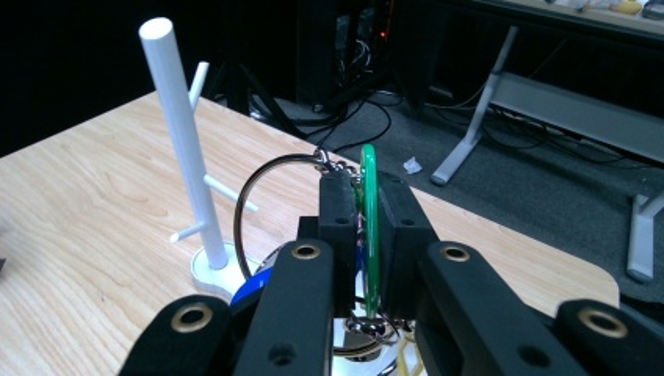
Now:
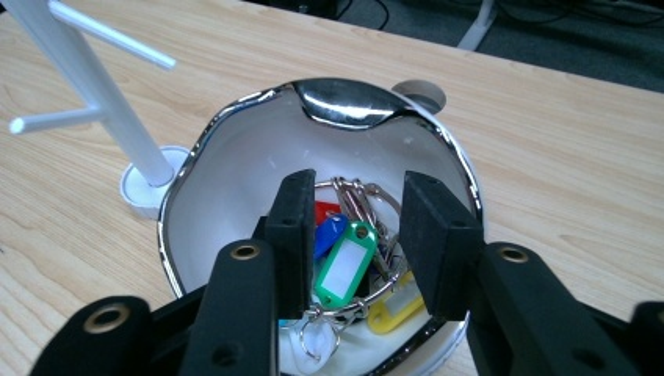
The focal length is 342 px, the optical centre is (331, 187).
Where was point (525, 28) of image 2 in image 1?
[505, 151]
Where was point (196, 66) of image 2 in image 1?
[245, 179]
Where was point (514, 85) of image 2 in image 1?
[463, 228]
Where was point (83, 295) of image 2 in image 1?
hidden
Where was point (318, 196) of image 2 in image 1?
hidden
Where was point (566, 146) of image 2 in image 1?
hidden
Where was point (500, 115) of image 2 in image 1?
hidden
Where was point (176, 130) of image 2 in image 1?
[228, 227]
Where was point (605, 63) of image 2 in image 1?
[570, 190]
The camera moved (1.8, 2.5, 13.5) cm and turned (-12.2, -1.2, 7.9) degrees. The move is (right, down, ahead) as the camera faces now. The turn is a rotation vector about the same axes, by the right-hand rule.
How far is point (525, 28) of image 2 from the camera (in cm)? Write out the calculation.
Same point in image 1: (505, 151)
Lens distortion: small
With the camera's turn undone = (505, 151) rotated by (12.2, 1.2, -7.9) degrees = (512, 48)
Parallax in y = 48 - 28 = 20 px
Pixels from centre = 48 - 187 = -139 px
Depth = (focal length * move down - pixels from centre * move ahead) / parallax = (342 * 2.5 - (-139) * 13.5) / 20 = (855 - (-1876.5)) / 20 = 2731.5 / 20 = 136.6 cm
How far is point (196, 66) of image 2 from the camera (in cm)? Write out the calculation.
Same point in image 1: (245, 179)
Lens distortion: small
With the camera's turn undone = (245, 179) rotated by (12.2, 1.2, -7.9) degrees = (245, 117)
Parallax in y = 117 - 66 = 51 px
Pixels from centre = 117 - 187 = -70 px
Depth = (focal length * move down - pixels from centre * move ahead) / parallax = (342 * 2.5 - (-70) * 13.5) / 51 = (855 - (-945)) / 51 = 1800 / 51 = 35.3 cm
